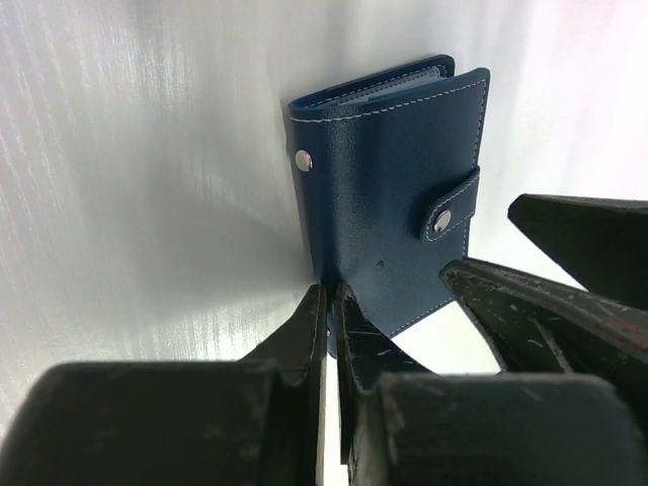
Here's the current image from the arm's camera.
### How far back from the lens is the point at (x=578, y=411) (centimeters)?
approximately 3.1 centimeters

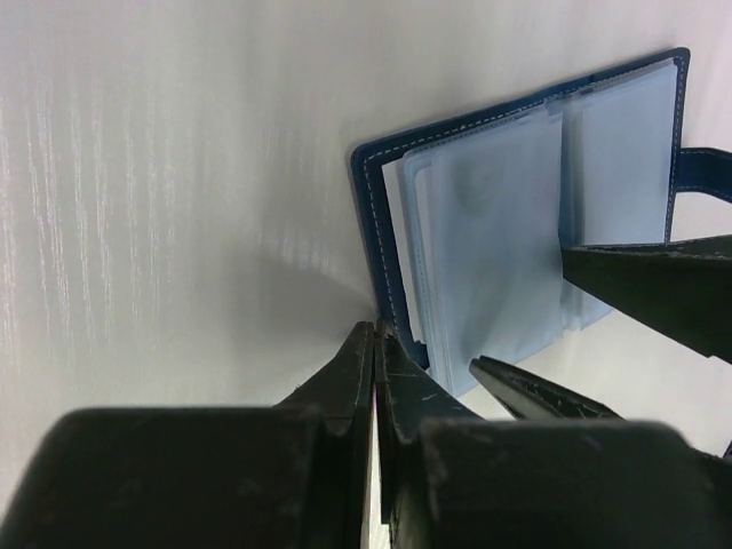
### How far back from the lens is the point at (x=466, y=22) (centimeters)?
approximately 13.3 centimeters

